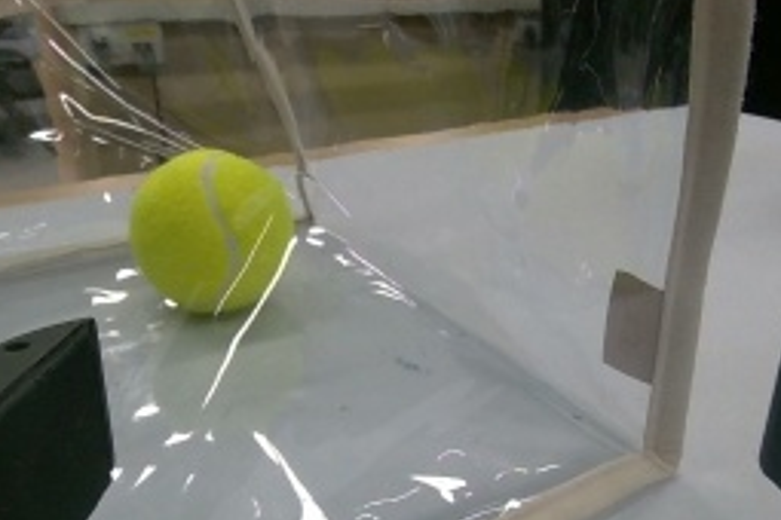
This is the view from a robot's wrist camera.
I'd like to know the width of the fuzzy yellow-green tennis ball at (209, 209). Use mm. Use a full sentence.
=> For the fuzzy yellow-green tennis ball at (209, 209), the width is 66 millimeters.
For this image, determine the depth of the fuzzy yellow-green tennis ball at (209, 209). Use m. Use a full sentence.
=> From the lens, the fuzzy yellow-green tennis ball at (209, 209) is about 0.263 meters away.
